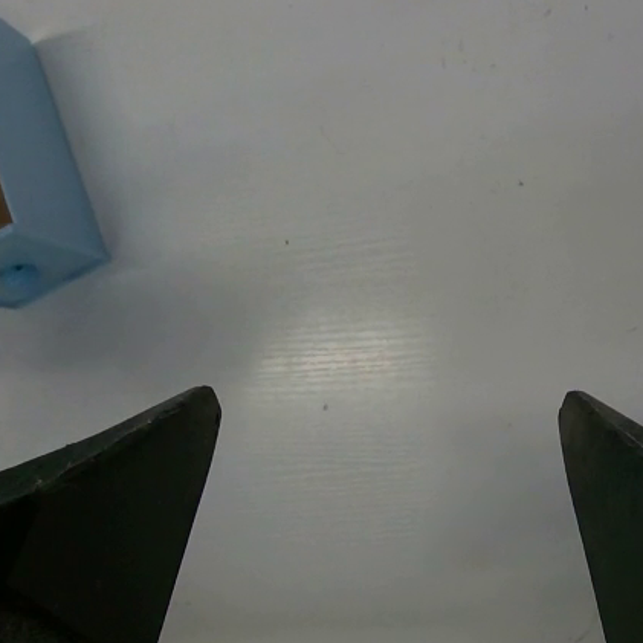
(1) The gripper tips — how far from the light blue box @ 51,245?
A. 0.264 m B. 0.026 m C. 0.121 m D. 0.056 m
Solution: A.
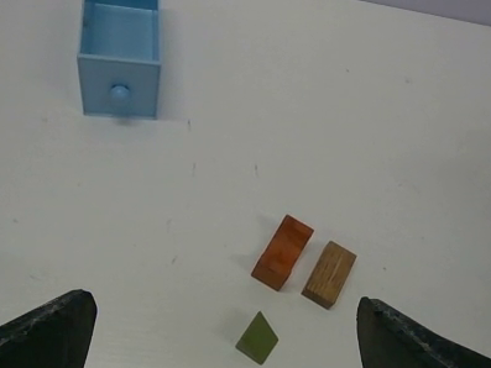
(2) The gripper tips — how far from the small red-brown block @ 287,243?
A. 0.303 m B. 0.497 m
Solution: A.
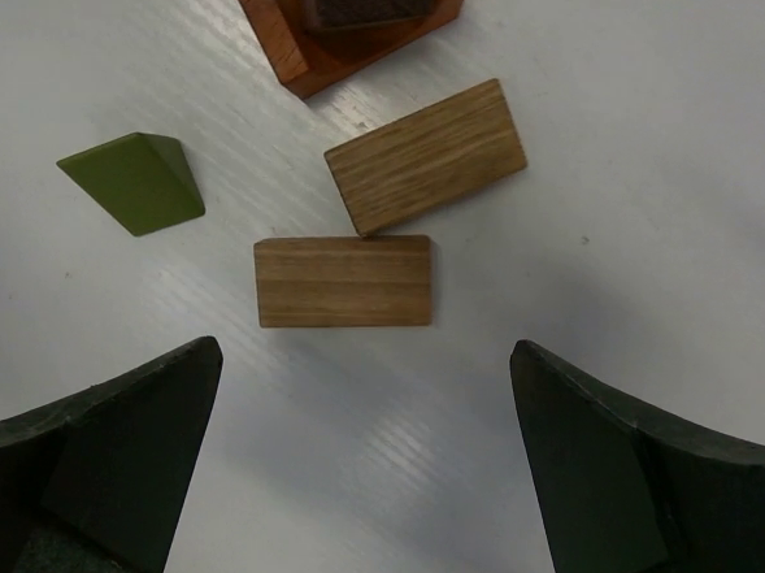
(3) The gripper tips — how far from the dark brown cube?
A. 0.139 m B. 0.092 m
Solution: B.
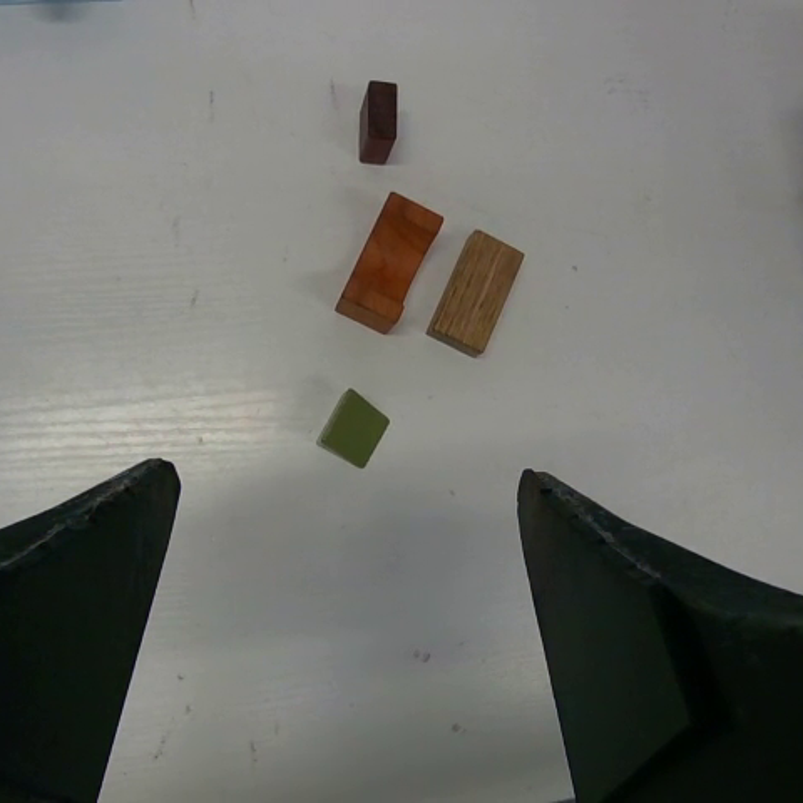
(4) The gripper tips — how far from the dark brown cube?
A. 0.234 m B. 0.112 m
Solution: A.
